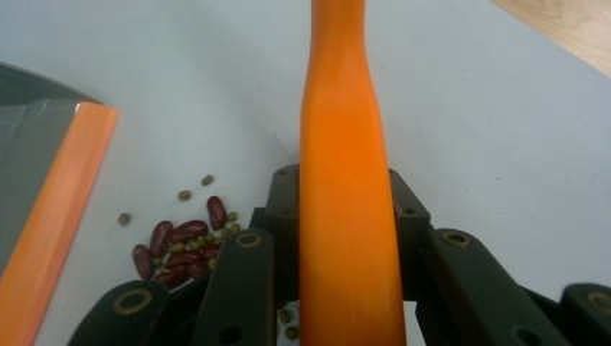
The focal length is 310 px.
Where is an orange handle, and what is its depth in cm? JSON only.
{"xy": [350, 297], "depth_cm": 6.7}
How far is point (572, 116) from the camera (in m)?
0.17
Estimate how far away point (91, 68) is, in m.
0.17
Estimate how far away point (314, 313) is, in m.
0.07
